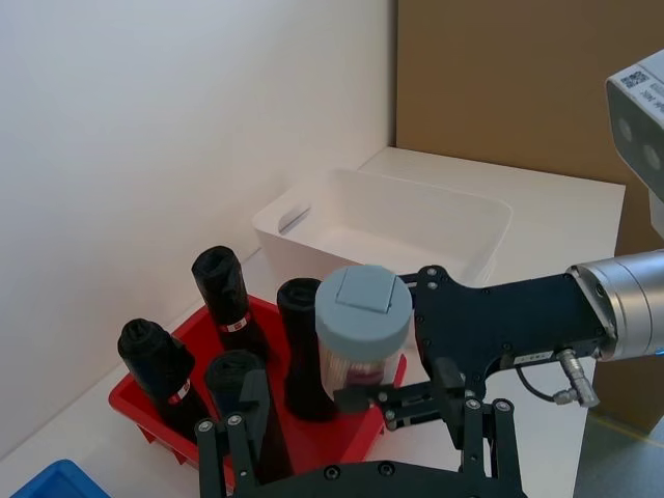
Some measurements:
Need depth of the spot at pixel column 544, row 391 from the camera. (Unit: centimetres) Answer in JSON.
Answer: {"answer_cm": 44.1}
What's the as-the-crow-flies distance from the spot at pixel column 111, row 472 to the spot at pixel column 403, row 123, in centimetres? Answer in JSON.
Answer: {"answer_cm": 85.7}
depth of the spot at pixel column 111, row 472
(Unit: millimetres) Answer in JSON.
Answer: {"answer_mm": 403}
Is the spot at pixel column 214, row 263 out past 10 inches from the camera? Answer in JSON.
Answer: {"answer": true}
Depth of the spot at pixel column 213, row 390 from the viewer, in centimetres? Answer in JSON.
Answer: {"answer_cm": 27.9}
